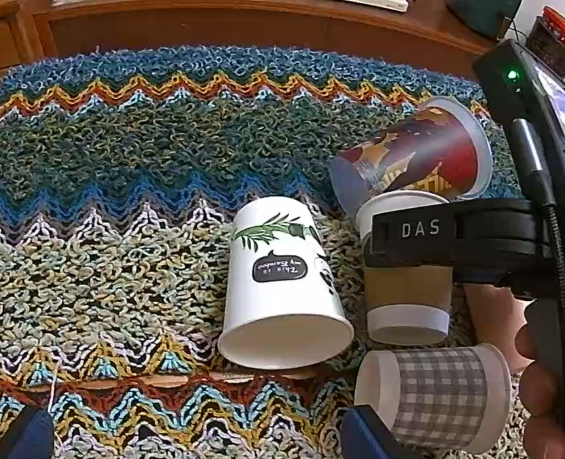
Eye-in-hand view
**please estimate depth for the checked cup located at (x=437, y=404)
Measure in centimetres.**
19.5

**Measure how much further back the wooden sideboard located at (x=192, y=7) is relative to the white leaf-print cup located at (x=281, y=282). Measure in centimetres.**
82.5

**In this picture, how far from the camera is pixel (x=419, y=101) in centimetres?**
42.4

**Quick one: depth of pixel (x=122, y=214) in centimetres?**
27.3

